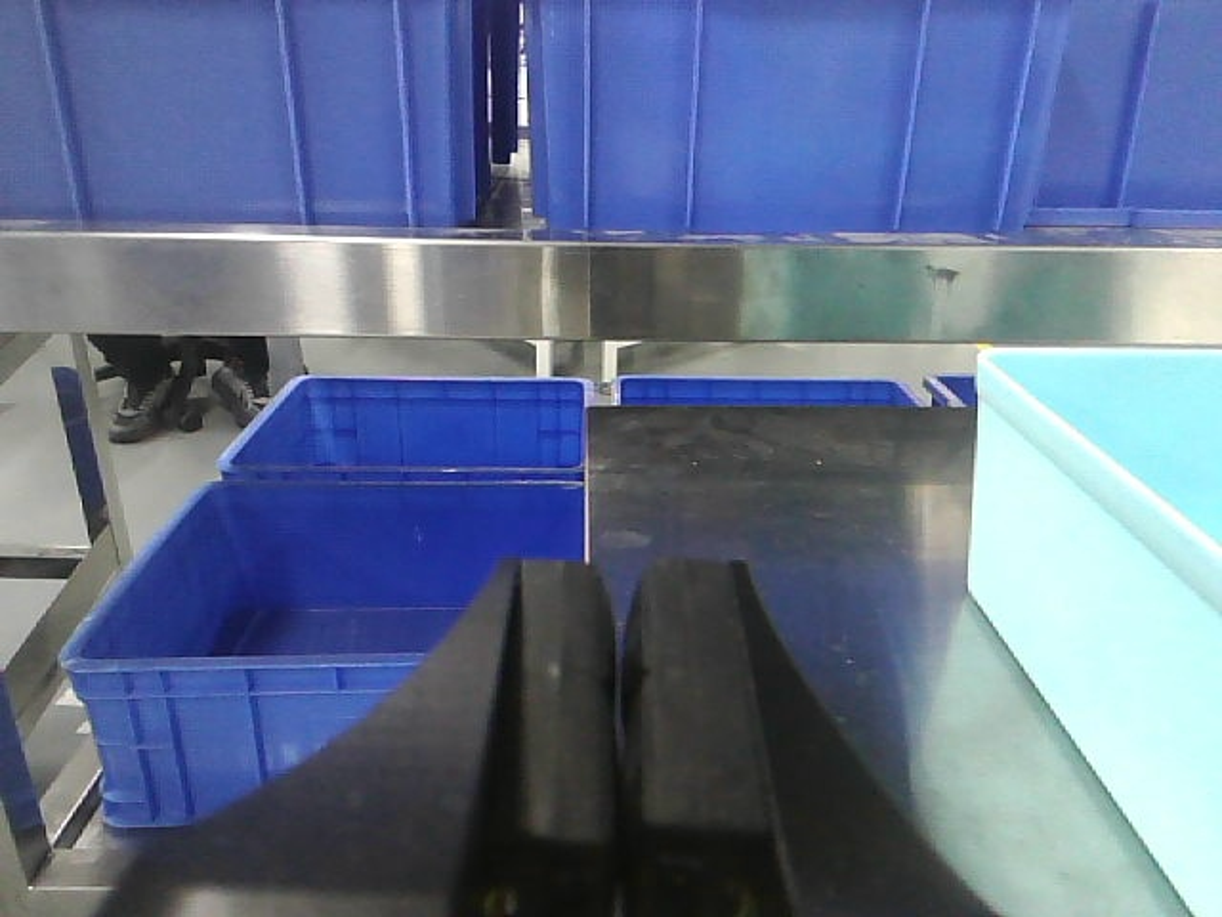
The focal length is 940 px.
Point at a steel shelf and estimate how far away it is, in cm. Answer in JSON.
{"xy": [575, 285], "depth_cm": 55.7}
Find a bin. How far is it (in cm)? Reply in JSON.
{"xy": [1108, 575], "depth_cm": 28.3}
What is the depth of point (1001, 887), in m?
0.274
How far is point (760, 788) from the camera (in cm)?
7.6
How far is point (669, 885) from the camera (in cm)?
7.4
